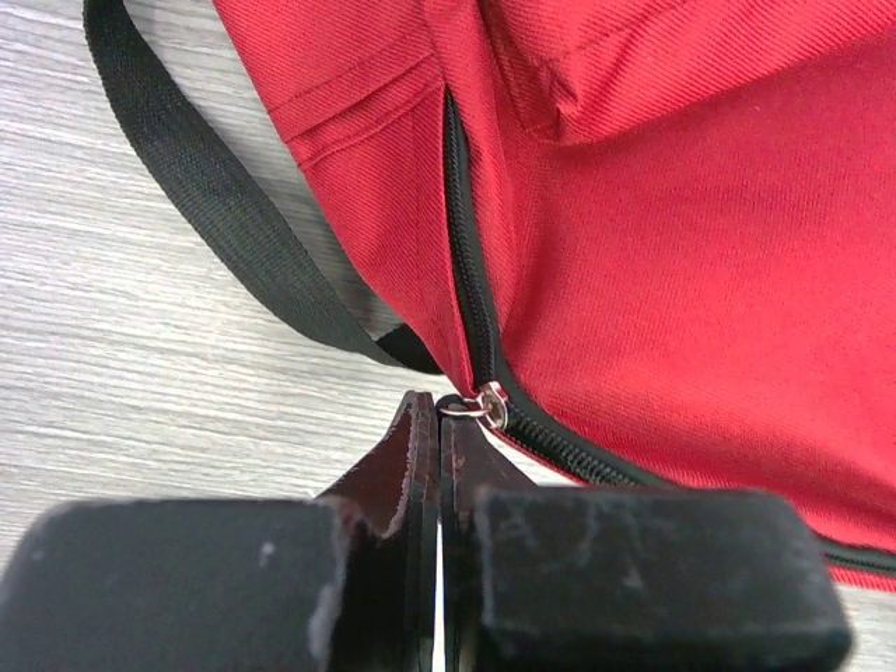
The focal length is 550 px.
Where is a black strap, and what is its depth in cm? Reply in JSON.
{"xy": [206, 182], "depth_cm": 17.1}
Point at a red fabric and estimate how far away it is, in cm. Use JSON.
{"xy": [682, 160], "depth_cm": 16.8}
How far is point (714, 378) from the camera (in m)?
0.171
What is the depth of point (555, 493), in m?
0.035
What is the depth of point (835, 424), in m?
0.169
